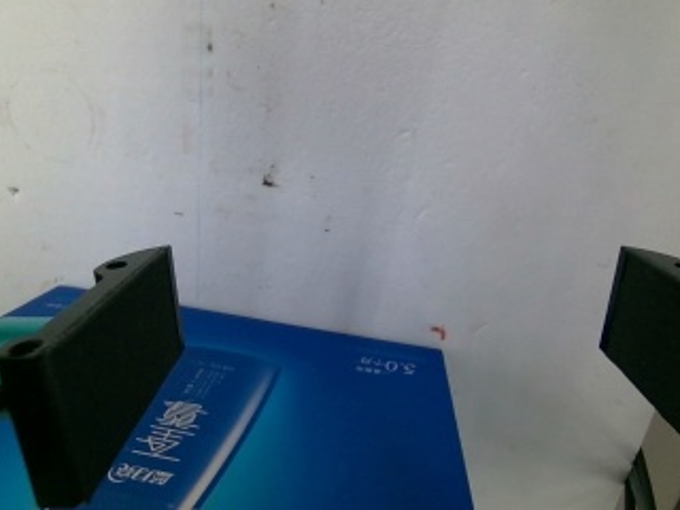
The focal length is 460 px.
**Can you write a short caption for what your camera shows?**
A blue box with white lettering lies on a scuffed white surface between two black gripper fingers.

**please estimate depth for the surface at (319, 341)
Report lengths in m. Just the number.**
0.274

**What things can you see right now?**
A blue printed box, a marked white surface, two black gripper fingers, and part of something at the lower right edge.

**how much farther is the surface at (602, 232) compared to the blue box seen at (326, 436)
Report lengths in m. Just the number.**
0.053

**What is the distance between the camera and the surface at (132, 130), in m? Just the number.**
0.260

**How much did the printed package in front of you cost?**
I can't tell what it cost from this view.

